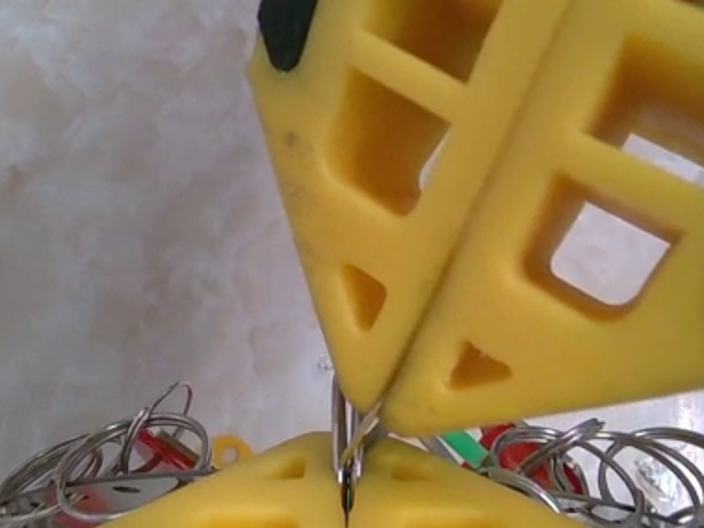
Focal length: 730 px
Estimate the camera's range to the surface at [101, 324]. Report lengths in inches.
10.6 in
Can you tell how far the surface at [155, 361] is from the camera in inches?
10.3 in
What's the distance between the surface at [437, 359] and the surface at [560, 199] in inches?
0.7 in
